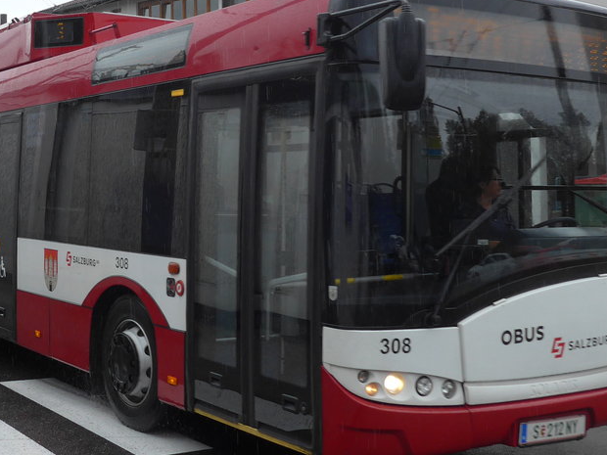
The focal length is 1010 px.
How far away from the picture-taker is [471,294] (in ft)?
16.3

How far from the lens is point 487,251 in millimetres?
5033

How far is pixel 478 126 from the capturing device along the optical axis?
16.9ft

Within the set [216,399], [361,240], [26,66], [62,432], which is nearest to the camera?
[361,240]

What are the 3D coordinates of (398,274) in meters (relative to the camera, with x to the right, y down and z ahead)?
(0.45, 0.22, 4.89)

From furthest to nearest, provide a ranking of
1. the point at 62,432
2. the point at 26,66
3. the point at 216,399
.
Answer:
the point at 26,66
the point at 62,432
the point at 216,399

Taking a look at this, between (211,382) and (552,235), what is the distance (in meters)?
2.10

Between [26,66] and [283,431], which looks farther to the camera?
[26,66]

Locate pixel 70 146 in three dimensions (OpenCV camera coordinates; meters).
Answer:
(-1.83, -0.64, 7.81)

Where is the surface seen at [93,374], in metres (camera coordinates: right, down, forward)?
(-1.54, 1.08, 7.44)

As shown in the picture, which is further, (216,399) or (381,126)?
(216,399)

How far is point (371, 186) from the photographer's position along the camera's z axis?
192 inches

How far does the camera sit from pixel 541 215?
205 inches

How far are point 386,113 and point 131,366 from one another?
2.90 m

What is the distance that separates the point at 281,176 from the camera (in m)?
5.37

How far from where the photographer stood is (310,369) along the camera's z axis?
16.8 feet

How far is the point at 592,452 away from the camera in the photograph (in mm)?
6606

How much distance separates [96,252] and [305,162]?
2691mm

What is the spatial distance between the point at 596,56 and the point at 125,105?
10.5 ft

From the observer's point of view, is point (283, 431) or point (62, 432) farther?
point (62, 432)

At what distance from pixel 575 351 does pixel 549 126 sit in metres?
1.17

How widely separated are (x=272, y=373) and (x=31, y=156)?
3.96 m

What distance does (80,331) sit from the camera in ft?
24.7
